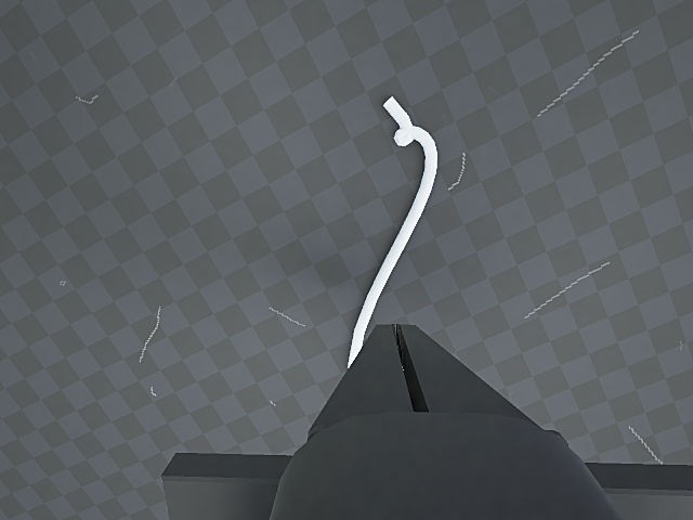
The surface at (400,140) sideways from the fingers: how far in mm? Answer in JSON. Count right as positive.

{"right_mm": 2}

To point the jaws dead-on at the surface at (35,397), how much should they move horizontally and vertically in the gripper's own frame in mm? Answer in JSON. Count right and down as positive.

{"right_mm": -181, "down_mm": 58}

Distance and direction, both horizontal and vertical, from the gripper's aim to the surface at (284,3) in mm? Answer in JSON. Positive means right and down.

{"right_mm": -44, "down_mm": -119}

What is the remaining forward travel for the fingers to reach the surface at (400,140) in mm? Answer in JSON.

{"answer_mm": 32}

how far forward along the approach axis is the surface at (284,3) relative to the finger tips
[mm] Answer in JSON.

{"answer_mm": 38}

